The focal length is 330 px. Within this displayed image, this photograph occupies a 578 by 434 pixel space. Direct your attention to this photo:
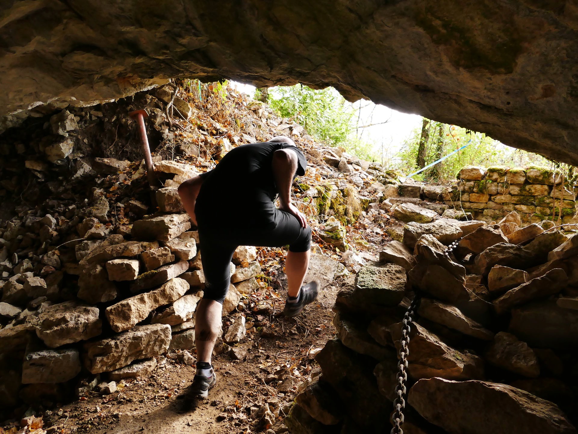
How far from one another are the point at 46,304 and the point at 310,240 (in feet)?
8.24

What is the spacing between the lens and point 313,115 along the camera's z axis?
341 inches

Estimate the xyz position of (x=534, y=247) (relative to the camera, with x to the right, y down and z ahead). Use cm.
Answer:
(156, 20, 211)

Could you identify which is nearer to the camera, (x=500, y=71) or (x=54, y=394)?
(x=500, y=71)

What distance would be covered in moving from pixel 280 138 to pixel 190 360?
2.17 meters

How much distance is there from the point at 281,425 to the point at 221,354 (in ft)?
3.34

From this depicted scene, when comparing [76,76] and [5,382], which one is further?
[5,382]

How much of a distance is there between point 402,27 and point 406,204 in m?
5.72

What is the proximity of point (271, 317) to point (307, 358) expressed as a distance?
2.24 feet

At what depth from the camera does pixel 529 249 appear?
7.00 feet

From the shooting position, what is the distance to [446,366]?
1636 mm

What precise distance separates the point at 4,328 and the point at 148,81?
94.9 inches

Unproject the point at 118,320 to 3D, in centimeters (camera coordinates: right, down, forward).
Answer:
(-147, 89, 287)

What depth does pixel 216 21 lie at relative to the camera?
5.51 ft

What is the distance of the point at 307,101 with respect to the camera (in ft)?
28.2

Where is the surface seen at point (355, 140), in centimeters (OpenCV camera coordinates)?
(208, -240, 1041)

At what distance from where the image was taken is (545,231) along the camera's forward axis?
2.11 meters

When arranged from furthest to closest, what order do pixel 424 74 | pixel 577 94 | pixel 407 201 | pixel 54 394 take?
pixel 407 201
pixel 54 394
pixel 424 74
pixel 577 94

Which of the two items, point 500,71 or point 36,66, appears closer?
point 500,71

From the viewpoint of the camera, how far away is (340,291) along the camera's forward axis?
8.00 ft

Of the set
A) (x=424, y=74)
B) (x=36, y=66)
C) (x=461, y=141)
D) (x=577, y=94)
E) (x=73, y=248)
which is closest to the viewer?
(x=577, y=94)

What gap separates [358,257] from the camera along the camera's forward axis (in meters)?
4.91

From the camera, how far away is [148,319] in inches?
125
